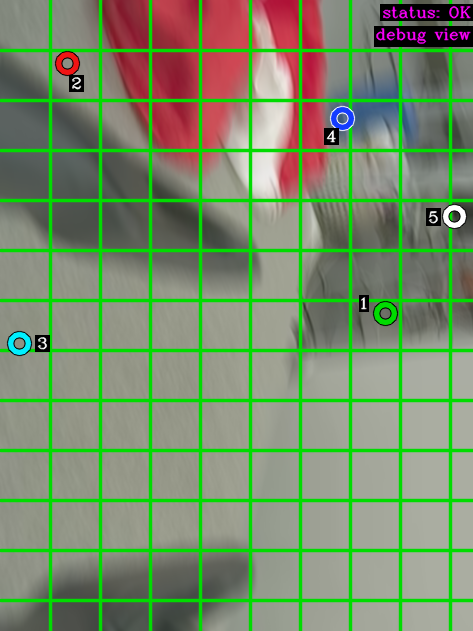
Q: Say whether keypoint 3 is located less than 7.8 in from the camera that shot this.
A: No.
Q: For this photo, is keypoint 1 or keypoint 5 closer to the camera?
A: Keypoint 1 is the nearer one.
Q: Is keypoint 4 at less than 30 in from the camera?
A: No.
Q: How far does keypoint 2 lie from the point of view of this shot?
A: Looks like 13.8 in.
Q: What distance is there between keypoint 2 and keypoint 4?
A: It comes to 62.1 in.
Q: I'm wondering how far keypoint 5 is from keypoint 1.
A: Estimated: 31.1 in.
